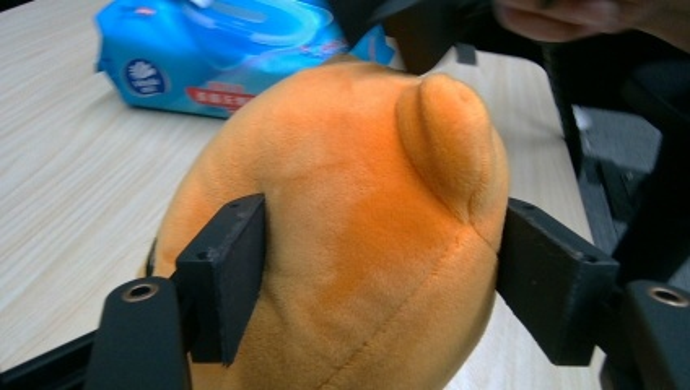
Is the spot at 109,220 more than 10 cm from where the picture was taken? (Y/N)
Y.

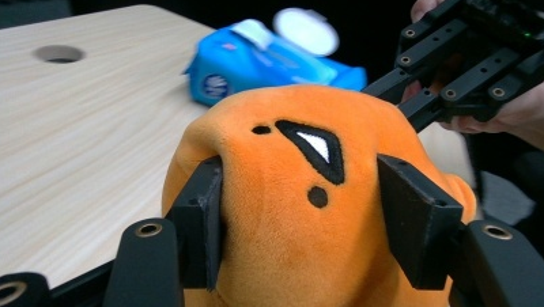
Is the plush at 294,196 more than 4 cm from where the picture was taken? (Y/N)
Y.

